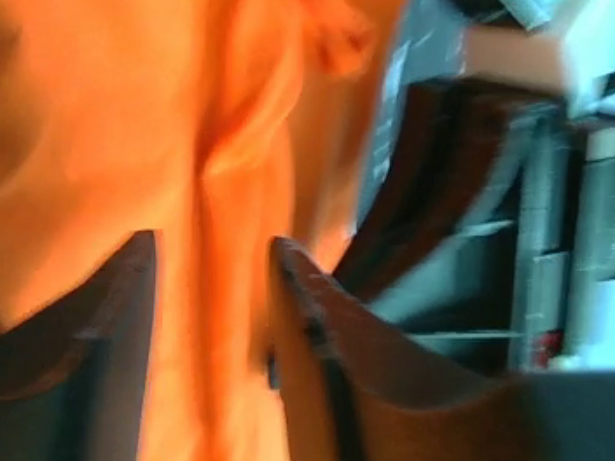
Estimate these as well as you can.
In this image, the depth of pixel 570,243 is roughly 22.7 centimeters.
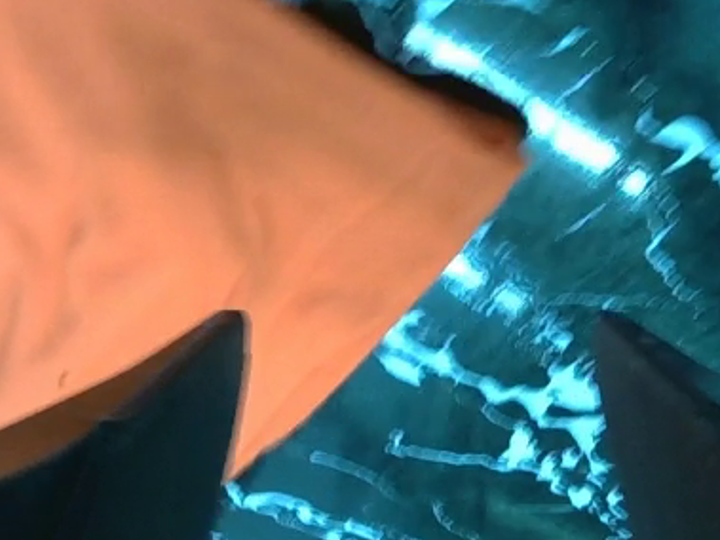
In this image, the depth of pixel 304,134 is roughly 17.6 centimeters.
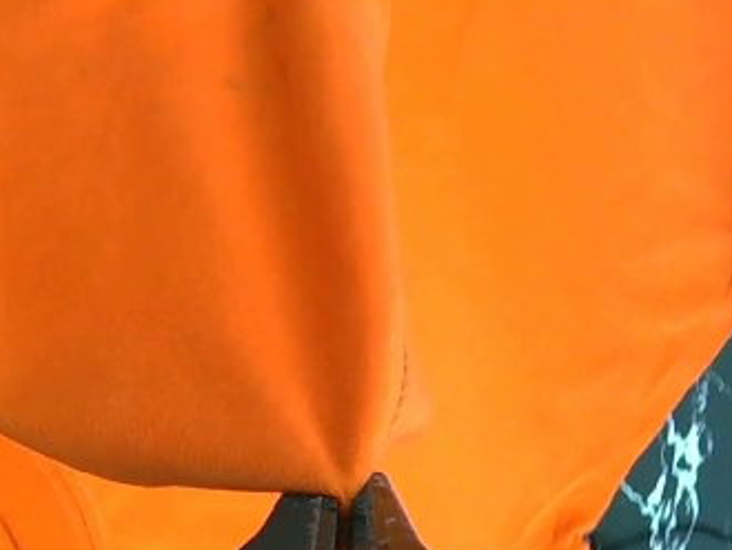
In this image, the depth of pixel 185,473 is roughly 13.9 centimeters.
